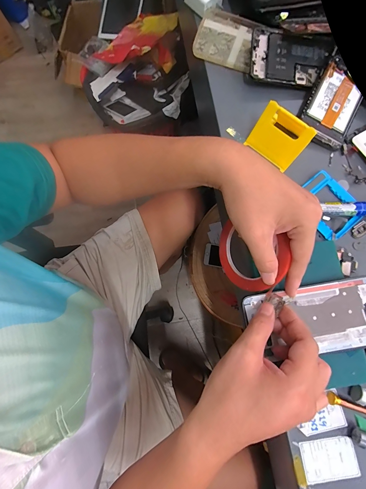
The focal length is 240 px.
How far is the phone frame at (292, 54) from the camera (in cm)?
34.7
